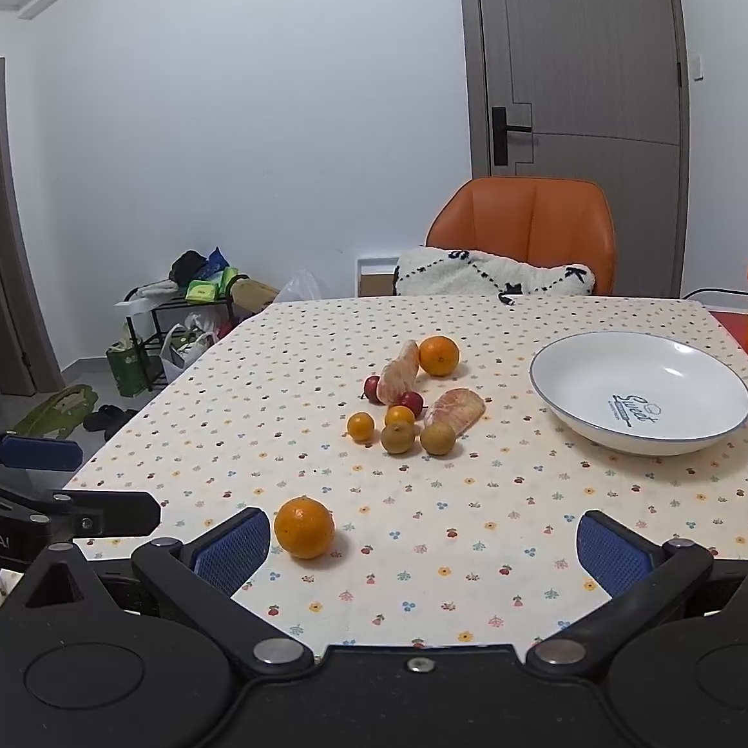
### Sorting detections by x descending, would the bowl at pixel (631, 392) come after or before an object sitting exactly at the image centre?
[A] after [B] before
[B] before

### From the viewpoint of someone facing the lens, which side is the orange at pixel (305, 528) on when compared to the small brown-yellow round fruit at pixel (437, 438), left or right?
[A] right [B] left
[A] right

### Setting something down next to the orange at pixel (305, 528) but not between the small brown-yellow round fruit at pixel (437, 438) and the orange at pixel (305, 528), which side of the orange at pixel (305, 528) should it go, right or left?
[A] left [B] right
[A] left

